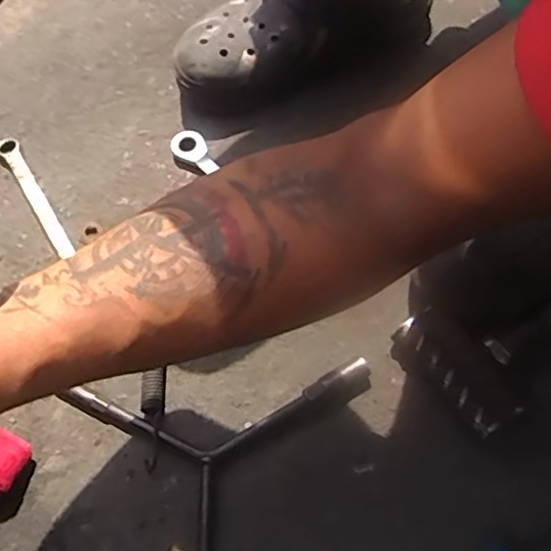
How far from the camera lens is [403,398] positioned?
1.365 ft

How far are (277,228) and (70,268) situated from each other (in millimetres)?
78

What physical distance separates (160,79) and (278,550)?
1.420 feet

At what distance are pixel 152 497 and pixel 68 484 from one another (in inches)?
2.41

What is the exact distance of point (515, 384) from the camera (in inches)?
15.32

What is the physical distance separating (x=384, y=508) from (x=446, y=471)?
51mm

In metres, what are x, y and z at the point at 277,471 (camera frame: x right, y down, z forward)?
(0.001, 0.135, 0.403)

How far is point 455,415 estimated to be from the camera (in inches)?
15.41

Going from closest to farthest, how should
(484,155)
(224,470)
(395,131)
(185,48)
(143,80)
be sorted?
(484,155) → (395,131) → (224,470) → (185,48) → (143,80)

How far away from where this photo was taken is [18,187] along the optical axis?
53.1 cm

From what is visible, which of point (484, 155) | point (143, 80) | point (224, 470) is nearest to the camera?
point (484, 155)

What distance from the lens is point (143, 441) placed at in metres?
0.420

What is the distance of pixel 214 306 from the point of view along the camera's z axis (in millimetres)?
222

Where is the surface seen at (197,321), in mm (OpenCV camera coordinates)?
(-29, 17, 221)

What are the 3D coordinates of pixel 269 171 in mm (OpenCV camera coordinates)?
(-2, -42, 244)

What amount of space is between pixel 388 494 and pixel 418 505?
0.068 feet

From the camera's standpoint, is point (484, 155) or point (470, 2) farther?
point (470, 2)

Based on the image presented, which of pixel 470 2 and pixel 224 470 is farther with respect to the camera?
pixel 470 2

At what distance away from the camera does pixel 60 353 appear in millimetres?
205

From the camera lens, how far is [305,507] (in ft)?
1.297

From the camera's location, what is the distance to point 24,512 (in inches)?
16.04

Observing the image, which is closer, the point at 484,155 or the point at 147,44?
the point at 484,155

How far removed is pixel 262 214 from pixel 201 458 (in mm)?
233
